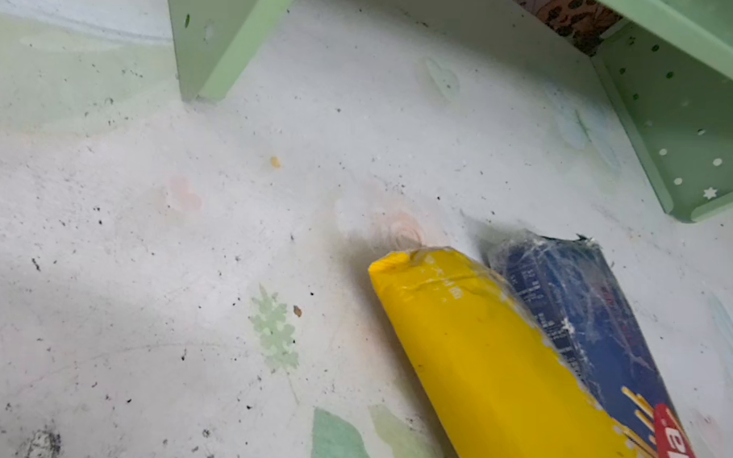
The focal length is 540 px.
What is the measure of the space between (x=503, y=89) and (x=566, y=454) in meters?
0.31

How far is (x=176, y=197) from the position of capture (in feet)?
0.72

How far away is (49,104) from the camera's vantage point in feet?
0.64

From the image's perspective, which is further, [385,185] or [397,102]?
[397,102]

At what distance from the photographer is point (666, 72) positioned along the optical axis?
61.7 cm

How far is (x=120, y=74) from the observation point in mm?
226

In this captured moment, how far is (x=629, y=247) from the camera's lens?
508 mm

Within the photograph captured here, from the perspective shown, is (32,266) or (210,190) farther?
(210,190)

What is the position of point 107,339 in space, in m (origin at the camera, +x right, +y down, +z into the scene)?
(-0.089, 0.035, 0.171)

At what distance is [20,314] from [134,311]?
40mm

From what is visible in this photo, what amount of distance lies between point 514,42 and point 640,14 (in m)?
0.27

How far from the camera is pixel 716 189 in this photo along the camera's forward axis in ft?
1.90

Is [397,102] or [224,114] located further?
[397,102]

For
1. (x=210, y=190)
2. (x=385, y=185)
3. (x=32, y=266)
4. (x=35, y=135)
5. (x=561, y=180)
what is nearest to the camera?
(x=32, y=266)

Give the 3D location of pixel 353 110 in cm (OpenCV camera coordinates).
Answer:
(-1.1, -6.4, 33.5)

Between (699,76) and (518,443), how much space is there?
1.551 feet

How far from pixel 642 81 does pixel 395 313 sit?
46.9 centimetres

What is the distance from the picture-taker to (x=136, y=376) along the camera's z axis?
0.568ft

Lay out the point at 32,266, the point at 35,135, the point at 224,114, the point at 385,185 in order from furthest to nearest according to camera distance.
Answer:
the point at 385,185 > the point at 224,114 > the point at 35,135 > the point at 32,266

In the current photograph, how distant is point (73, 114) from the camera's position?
20.1cm

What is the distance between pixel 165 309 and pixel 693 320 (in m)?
0.47

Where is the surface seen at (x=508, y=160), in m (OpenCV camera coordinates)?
(0.093, -0.044, 0.437)

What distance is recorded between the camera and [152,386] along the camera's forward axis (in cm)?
17.6
